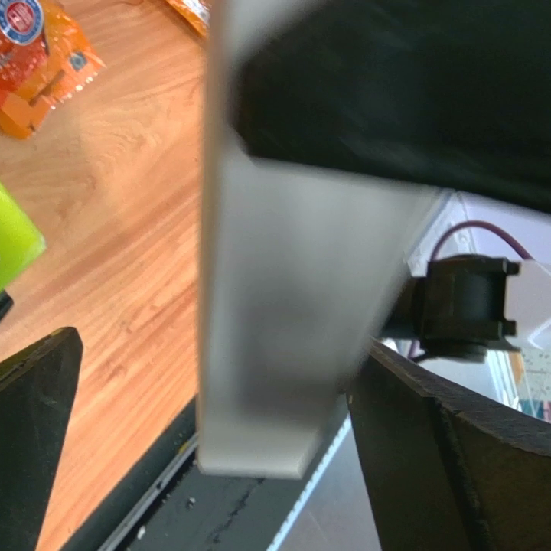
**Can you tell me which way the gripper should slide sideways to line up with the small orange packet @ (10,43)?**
Left.

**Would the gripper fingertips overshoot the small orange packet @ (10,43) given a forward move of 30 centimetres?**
Yes.

